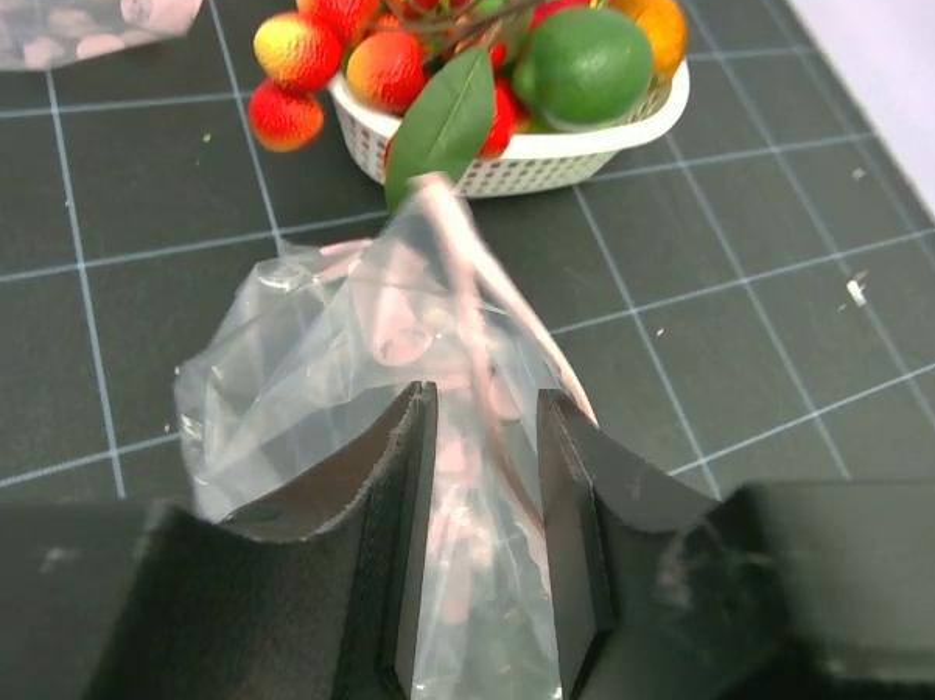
### After rotating this photo by 360 degrees, is the green leaf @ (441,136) to the right or left of the glossy green round fruit @ (582,73)?
left

### Starting your eye at the glossy green round fruit @ (582,73) in the image and moving it to the green leaf, does your gaze move left or right?
left

